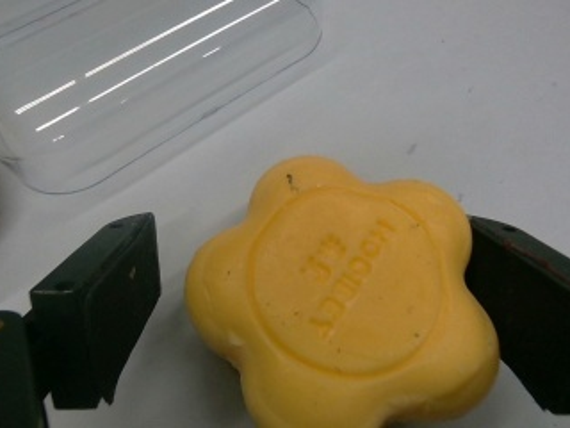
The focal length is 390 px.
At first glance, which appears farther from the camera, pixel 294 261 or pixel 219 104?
pixel 219 104

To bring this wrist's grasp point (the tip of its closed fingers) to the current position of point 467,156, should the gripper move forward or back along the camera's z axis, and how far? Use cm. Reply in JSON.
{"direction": "forward", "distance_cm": 1.8}

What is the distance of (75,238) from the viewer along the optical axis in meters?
0.12

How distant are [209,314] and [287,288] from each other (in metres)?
0.02

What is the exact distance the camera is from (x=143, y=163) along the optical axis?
0.427ft

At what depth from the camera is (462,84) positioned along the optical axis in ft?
0.48

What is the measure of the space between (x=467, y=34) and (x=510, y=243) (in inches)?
4.66

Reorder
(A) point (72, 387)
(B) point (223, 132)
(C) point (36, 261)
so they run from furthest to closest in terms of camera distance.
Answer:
1. (B) point (223, 132)
2. (C) point (36, 261)
3. (A) point (72, 387)

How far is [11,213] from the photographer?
0.398 feet

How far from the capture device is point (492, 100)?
142 millimetres

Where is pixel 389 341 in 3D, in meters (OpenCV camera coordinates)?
(0.019, 0.023, 0.070)

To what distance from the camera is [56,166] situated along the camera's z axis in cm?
12.9

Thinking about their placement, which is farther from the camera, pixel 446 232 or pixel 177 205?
pixel 177 205

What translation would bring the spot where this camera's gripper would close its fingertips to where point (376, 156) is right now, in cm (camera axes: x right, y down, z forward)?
(2.6, -2.6, 1.8)

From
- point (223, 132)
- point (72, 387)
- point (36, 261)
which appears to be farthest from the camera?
point (223, 132)

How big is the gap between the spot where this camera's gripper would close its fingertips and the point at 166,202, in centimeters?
4.5

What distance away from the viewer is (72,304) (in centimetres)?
5.9

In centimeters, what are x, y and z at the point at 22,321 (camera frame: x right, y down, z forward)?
(-4.2, 1.7, 5.9)

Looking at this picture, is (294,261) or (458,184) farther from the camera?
(458,184)

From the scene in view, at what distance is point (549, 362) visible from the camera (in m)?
0.07

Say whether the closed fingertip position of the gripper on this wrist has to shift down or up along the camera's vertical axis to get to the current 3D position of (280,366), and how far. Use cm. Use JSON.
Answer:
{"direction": "down", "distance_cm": 2.1}

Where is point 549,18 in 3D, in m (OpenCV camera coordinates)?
(0.108, -0.080, 0.162)

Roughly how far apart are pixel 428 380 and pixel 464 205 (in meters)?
0.07

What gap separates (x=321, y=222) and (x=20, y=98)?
13.5cm

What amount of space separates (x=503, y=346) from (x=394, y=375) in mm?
25

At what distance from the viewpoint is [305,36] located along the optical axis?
158 mm

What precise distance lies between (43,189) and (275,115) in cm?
8.4
